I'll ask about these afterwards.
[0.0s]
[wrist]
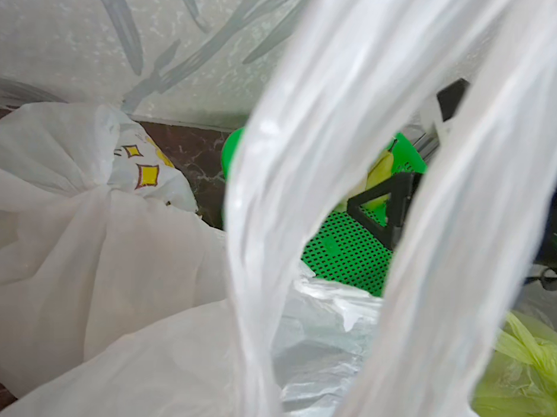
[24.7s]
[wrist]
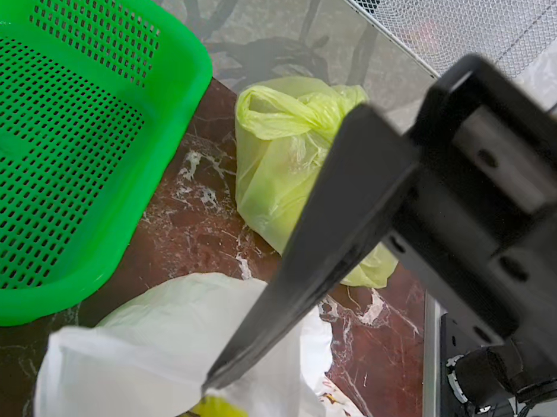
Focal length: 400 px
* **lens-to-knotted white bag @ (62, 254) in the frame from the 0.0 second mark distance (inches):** 10.5
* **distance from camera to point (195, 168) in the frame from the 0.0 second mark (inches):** 21.1
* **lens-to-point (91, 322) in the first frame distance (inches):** 10.5
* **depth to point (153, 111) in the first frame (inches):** 22.3
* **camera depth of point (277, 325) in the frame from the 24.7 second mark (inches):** 3.9
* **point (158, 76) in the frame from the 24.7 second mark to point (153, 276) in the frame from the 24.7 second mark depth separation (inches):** 4.6
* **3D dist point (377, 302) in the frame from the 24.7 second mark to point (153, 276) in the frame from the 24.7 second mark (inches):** 11.6
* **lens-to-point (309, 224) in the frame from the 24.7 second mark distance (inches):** 3.8
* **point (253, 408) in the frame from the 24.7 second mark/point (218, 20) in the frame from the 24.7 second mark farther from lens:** point (218, 20) in the frame from the 24.7 second mark
